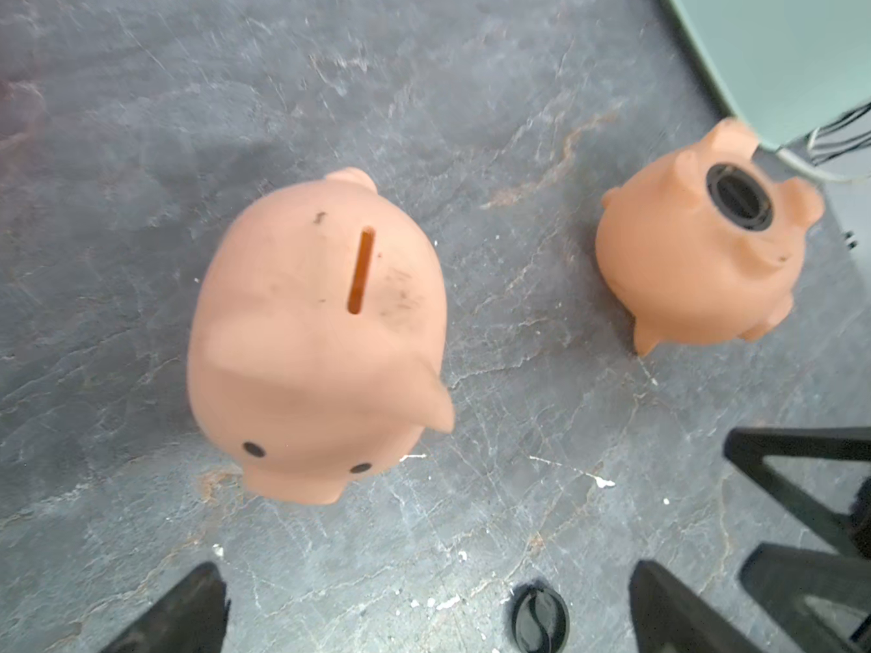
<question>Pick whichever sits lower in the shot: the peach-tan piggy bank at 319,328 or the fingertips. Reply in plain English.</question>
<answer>In the shot, the fingertips appear lower than the peach-tan piggy bank at 319,328.</answer>
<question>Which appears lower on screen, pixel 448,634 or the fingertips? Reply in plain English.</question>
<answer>Pixel 448,634 is lower in the photo.</answer>
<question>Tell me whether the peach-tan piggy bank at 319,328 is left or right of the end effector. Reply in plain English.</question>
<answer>Relative to the end effector, the peach-tan piggy bank at 319,328 falls on the left.</answer>
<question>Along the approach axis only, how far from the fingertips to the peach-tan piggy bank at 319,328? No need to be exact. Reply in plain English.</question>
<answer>Looking down the gripper's axis, the fingertips are behind the peach-tan piggy bank at 319,328 by 0.06 metres.</answer>
